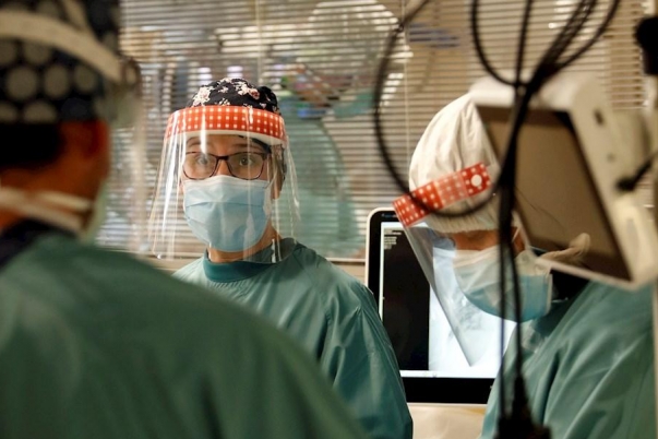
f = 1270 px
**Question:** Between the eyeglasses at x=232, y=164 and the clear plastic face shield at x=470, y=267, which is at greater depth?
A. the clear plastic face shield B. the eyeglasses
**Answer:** B. the eyeglasses

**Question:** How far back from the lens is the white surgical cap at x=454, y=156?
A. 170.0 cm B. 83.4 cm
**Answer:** A. 170.0 cm

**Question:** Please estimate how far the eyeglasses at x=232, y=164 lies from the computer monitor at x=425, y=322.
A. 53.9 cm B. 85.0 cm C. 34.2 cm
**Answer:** A. 53.9 cm

